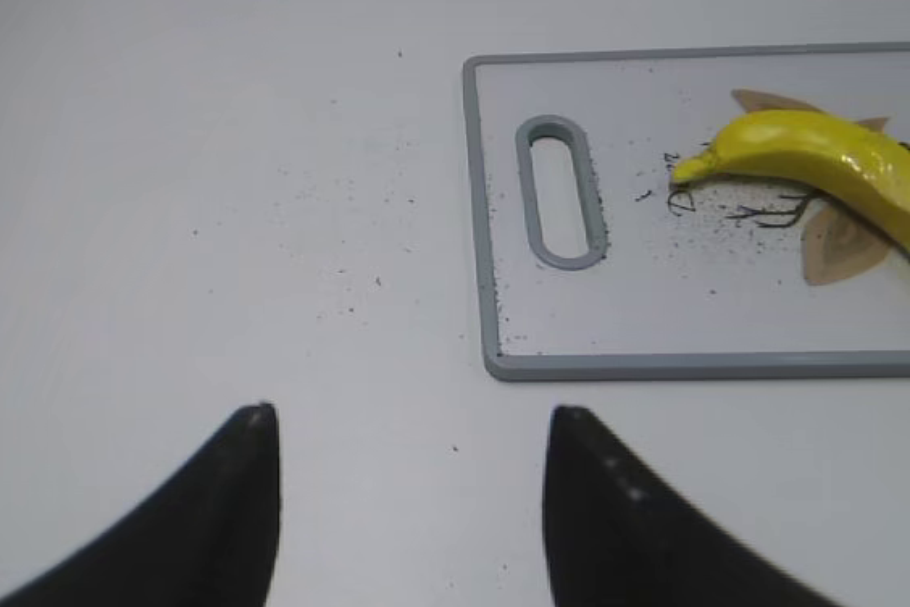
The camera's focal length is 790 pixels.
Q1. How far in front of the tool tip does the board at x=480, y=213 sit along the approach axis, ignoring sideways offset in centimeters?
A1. 31.0

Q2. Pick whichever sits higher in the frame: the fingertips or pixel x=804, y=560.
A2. The fingertips.

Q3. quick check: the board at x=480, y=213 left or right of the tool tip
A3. right

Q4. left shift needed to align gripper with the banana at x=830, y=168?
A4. No.

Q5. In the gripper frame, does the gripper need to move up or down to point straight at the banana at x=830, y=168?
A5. down

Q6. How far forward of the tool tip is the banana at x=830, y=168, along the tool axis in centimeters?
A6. 29.6

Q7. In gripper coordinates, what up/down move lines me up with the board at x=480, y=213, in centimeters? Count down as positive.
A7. 5.6

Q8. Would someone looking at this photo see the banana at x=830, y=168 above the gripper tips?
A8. Yes.

